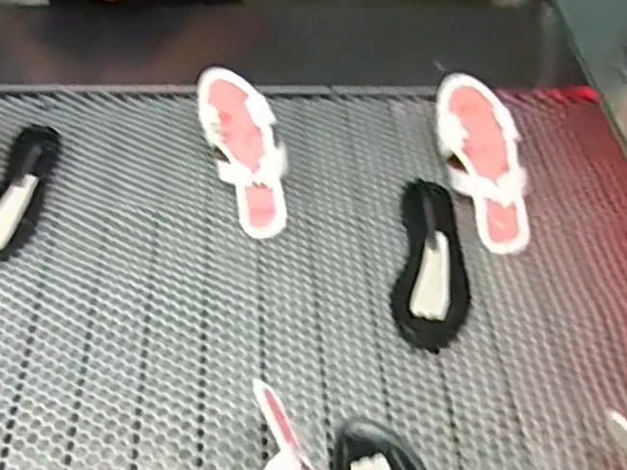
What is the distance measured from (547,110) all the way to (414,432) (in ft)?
1.959

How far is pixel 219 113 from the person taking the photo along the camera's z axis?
102.4cm

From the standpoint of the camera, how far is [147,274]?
0.899m

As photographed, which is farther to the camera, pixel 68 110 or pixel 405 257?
pixel 68 110

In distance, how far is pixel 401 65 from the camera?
1.727m

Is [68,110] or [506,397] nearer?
[506,397]

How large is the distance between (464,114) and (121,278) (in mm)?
507

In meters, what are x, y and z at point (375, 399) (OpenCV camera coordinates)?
(0.063, 0.175, 0.811)

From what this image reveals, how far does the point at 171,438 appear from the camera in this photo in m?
0.752

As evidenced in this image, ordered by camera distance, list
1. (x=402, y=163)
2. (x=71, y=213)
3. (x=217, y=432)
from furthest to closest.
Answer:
(x=402, y=163) > (x=71, y=213) > (x=217, y=432)

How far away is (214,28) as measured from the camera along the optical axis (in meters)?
1.356

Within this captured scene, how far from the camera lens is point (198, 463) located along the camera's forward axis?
737 mm

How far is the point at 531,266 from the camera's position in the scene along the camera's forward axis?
972 millimetres

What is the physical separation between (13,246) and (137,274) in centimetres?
16.4

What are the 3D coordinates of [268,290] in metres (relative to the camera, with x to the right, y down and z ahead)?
(-0.055, 0.066, 0.894)

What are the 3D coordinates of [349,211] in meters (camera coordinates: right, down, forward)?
(0.044, -0.031, 1.004)

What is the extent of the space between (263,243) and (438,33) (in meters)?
0.975

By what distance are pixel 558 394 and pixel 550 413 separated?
0.029 m

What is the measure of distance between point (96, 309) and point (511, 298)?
0.492m

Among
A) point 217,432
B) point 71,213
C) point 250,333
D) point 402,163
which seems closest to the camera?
point 217,432

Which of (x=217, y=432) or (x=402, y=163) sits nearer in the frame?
(x=217, y=432)

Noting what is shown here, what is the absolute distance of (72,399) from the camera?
76.8 centimetres

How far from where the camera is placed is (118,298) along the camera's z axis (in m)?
0.871
